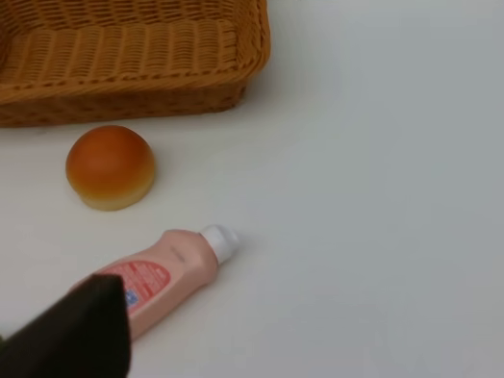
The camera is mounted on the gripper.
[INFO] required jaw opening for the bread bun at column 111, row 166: 6.5 cm
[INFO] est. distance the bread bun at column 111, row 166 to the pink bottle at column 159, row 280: 11.0 cm
